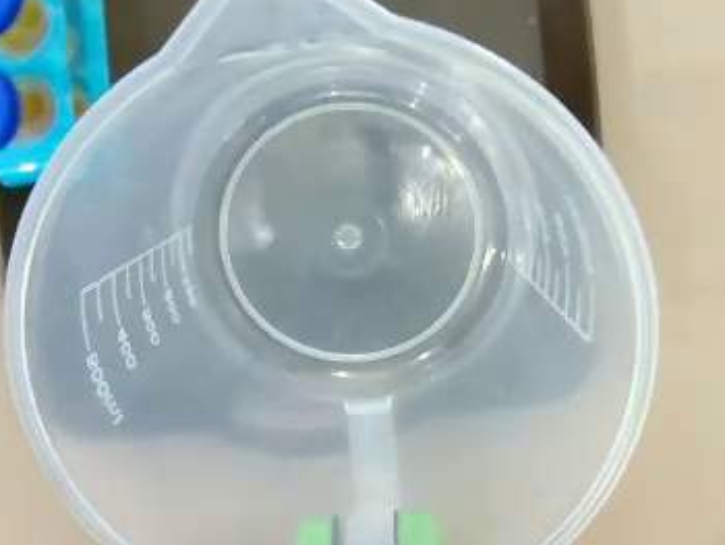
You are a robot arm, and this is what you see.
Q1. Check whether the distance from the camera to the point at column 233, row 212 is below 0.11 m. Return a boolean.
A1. False

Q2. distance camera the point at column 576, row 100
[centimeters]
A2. 34.1 cm

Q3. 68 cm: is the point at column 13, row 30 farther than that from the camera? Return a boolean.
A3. False

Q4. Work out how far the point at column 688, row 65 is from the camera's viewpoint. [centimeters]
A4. 36.2 cm

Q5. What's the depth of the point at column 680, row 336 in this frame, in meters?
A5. 0.383 m

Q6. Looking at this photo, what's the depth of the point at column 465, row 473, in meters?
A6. 0.138 m

